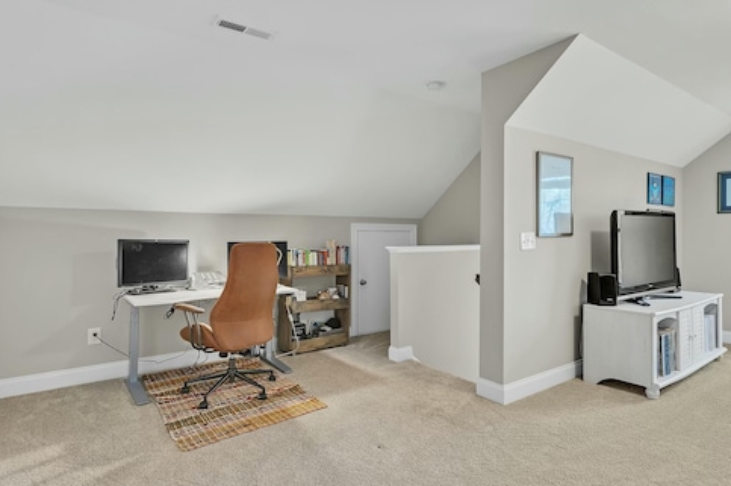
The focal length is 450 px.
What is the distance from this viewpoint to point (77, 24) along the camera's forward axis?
2529 millimetres

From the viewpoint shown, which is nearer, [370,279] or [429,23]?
[429,23]

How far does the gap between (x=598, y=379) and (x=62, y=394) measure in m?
3.97

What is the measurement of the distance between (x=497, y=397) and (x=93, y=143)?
10.8ft

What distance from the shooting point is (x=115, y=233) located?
3.82 meters

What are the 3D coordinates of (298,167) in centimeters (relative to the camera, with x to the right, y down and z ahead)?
(-59, -69, 415)

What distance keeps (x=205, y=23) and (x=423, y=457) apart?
105 inches

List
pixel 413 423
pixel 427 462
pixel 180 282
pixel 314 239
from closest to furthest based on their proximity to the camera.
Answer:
pixel 427 462, pixel 413 423, pixel 180 282, pixel 314 239

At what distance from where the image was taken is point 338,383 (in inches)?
140

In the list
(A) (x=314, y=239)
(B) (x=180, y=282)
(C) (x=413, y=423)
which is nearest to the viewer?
(C) (x=413, y=423)

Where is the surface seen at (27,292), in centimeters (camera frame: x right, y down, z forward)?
(-245, 36, 349)

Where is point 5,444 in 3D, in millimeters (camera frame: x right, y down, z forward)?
(-1982, 1112, 2656)

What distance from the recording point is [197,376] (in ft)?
12.5

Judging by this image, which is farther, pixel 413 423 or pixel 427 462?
pixel 413 423

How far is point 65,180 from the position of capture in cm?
344

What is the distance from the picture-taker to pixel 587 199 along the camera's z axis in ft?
12.0

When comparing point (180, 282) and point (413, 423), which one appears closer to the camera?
point (413, 423)

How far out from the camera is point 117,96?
3.00 meters

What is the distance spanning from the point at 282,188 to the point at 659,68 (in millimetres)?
3197

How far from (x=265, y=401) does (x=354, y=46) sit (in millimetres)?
2433

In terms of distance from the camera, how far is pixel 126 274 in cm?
370

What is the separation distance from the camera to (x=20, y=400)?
3313 mm

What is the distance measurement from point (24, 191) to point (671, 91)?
4942 mm
